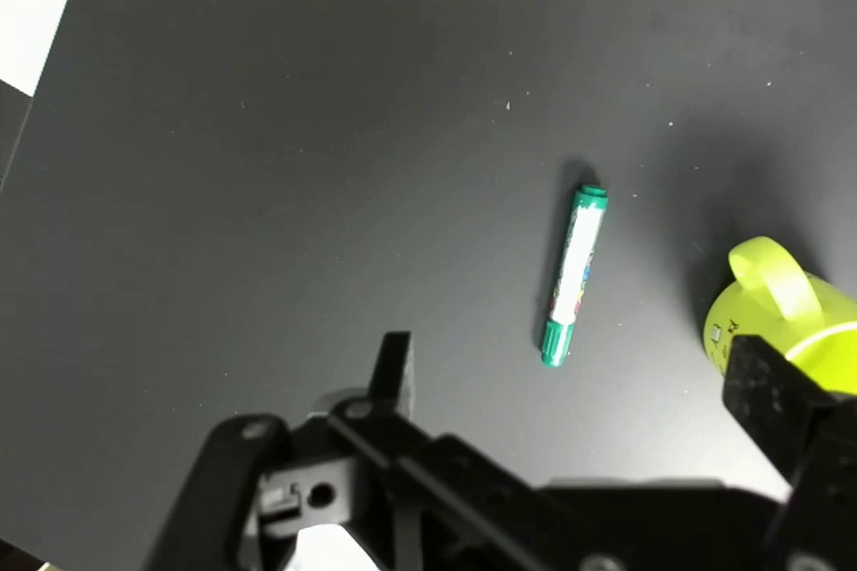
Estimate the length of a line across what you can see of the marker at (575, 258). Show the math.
Real size ~ 11.8 cm
Edges: (549, 366), (594, 185)
Size in the image = sqrt((594 - 549)**2 + (366 - 185)**2) = 187 px
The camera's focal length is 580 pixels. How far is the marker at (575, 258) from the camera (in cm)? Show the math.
Distance from the camera = focal length * real size / size in the image = 580 * 11.8 / 187 = 36.6 cm
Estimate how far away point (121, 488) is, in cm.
46.3
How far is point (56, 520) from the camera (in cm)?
48.0
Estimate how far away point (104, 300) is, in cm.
40.9
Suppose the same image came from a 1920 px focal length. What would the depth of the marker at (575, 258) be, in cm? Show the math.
Distance from the camera = focal length * real size / size in the image = 1920 * 11.8 / 187 = 121.2 cm
